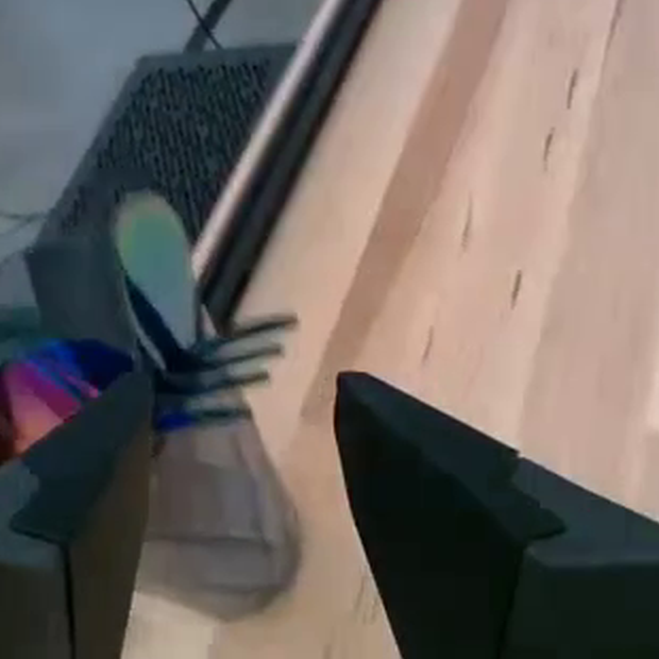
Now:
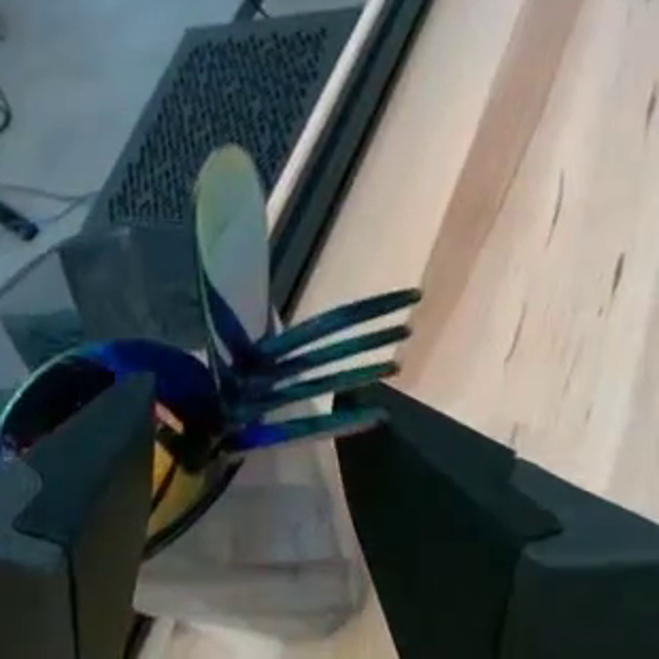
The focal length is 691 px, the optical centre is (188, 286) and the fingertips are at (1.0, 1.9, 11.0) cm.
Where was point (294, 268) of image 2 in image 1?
[233, 281]
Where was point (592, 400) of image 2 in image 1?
[490, 400]
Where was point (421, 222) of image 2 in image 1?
[348, 242]
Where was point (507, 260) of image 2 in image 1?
[422, 275]
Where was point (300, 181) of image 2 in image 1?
[239, 206]
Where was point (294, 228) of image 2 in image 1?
[233, 248]
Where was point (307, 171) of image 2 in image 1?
[245, 196]
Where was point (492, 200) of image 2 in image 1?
[411, 223]
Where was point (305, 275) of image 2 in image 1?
[244, 286]
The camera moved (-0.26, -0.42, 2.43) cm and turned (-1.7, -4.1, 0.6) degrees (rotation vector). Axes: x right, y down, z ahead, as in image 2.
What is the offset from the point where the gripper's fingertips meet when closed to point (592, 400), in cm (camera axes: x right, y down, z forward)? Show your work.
Match in image 1: (490, 400)
Lens distortion: small
Corrected for the turn = (490, 400) rotated by (1.7, 4.1, -0.6) degrees = (551, 379)
Parallax in x = 551 - 592 = -41 px
Pixels from centre = 551 - 188 = 363 px
Depth = (focal length * move right - pixels from centre * move ahead) / parallax = (691 * (-0.26) - 363 * 2.43) / (-41) = (-179.66 - 882.09) / (-41) = -1061.75 / (-41) = 25.9 cm
Right of the camera: about 15.3 cm
Down from the camera: about 4.3 cm
Offset = (right, down, depth) - fingertips = (15.3, 4.3, 25.9) - (1.0, 1.9, 11.0) = (14.3, 2.4, 14.9) cm
If I closed now, would that point be between the fingertips? no
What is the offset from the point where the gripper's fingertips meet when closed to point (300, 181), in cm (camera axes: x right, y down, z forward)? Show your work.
Match in image 1: (239, 206)
Lens distortion: small
Corrected for the turn = (239, 206) rotated by (1.7, 4.1, -0.6) degrees = (288, 184)
Parallax in x = 288 - 300 = -12 px
Pixels from centre = 288 - 188 = 100 px
Depth = (focal length * move right - pixels from centre * move ahead) / parallax = (691 * (-0.26) - 100 * 2.43) / (-12) = (-179.66 - 243) / (-12) = -422.66 / (-12) = 35.2 cm
Right of the camera = (x - centre x) * depth / focal length = (300 - 188) * 35.2 / 691 = 5.7 cm
Down from the camera = (y - centre y) * depth / focal length = (181 - 286) * 35.2 / 691 = -5.3 cm
Offset = (right, down, depth) - fingertips = (5.7, -5.3, 35.2) - (1.0, 1.9, 11.0) = (4.7, -7.2, 24.2) cm
If I closed now, would that point be between the fingertips? no
